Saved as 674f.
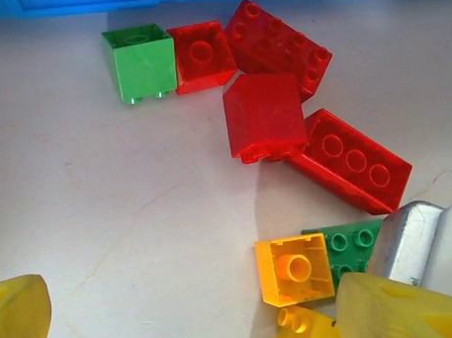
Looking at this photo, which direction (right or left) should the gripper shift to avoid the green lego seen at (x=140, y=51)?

right

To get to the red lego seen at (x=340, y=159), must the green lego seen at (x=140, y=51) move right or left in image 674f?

right

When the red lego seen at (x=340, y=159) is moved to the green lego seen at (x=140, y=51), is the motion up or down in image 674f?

up

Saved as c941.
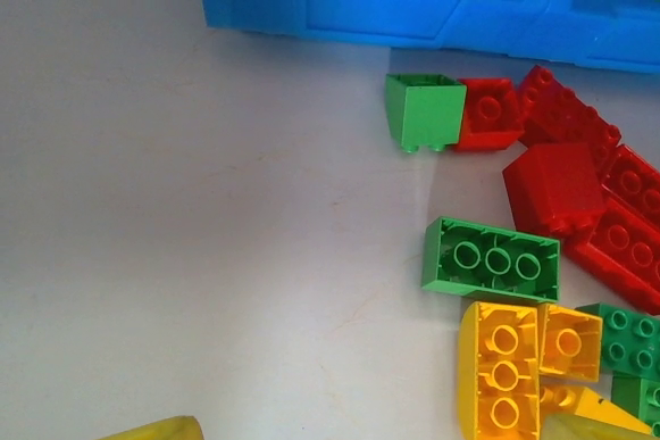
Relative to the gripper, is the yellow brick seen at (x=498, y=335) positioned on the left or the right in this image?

right

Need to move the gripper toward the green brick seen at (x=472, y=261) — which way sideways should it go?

right

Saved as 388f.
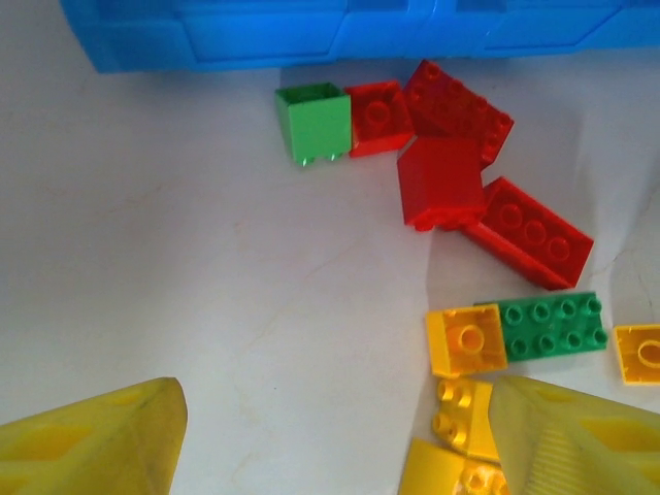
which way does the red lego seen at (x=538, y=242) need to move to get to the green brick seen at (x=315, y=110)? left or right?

left

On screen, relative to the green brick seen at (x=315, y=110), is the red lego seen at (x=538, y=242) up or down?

down

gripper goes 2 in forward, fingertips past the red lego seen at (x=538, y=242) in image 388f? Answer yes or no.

No

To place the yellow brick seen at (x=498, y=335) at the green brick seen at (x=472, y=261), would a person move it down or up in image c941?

up

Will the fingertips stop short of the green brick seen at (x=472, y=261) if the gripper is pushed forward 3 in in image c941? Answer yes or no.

Yes

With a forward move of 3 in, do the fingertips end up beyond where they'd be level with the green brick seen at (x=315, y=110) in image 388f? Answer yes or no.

No

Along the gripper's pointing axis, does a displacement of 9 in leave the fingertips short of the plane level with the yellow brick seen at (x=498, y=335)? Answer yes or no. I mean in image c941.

No

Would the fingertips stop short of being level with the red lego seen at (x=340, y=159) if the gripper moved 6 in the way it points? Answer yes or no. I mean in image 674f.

No

